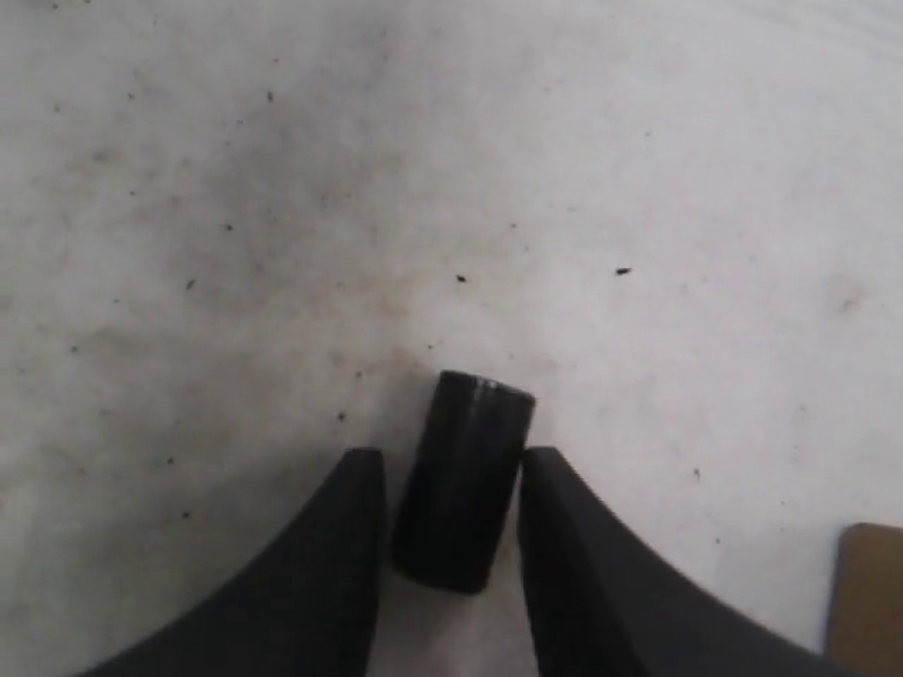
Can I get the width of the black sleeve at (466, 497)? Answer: 1.7 centimetres
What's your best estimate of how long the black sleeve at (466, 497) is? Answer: 3.4 centimetres
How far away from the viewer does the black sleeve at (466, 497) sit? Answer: 10.9 centimetres
